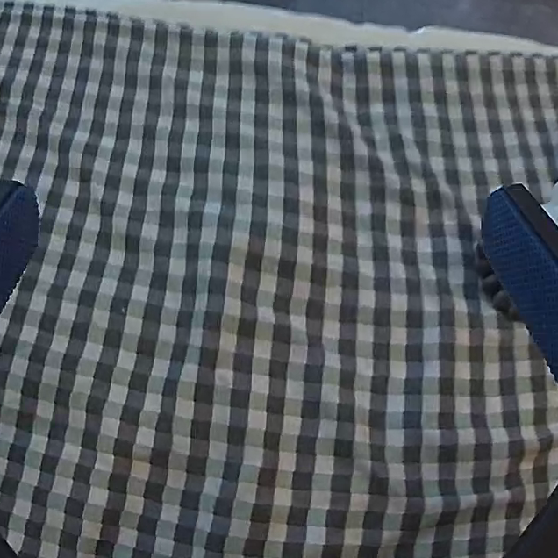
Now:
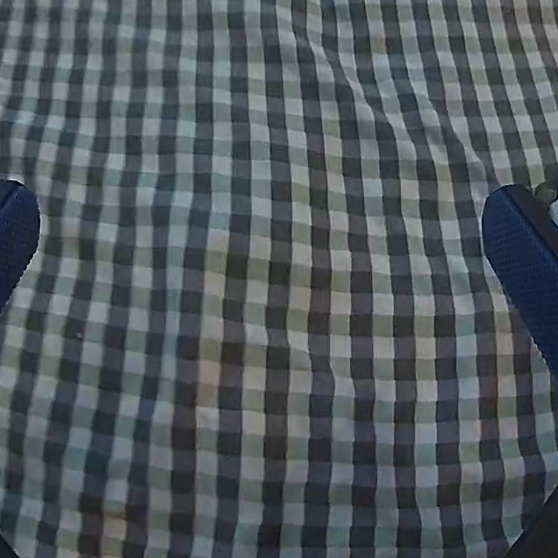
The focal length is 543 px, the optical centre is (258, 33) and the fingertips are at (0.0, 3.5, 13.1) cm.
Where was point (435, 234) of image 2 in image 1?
[411, 247]
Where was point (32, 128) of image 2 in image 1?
[87, 145]
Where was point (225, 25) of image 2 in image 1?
[252, 71]
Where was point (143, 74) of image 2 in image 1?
[183, 107]
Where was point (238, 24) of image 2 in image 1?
[262, 71]
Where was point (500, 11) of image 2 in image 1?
[479, 73]
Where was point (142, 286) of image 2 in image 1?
[177, 274]
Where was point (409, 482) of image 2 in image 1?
[380, 440]
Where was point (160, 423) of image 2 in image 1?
[186, 379]
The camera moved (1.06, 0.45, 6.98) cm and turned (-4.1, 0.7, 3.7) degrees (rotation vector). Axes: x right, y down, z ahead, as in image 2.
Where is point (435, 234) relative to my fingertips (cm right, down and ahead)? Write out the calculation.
In image 1: (411, 247)
Lens distortion: too large to triangulate
Depth by eye ≈ 23.3 cm
Right of the camera ≈ 8.3 cm
Down from the camera ≈ 9.4 cm
From the fingertips = (right, down, depth) - fingertips = (8.3, 9.4, 23.3) - (0.0, 3.5, 13.1) = (8.3, 5.9, 10.2) cm
If I closed now, would that point be between the fingertips? no
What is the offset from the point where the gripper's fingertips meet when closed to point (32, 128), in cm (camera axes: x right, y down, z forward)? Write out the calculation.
In image 1: (87, 145)
Lens distortion: too large to triangulate
Depth by eye ≈ 27.3 cm
Right of the camera ≈ -12.3 cm
Down from the camera ≈ 5.1 cm
From the fingertips = (right, down, depth) - fingertips = (-12.3, 5.1, 27.3) - (0.0, 3.5, 13.1) = (-12.3, 1.6, 14.2) cm
If I closed now, would that point be between the fingertips? no
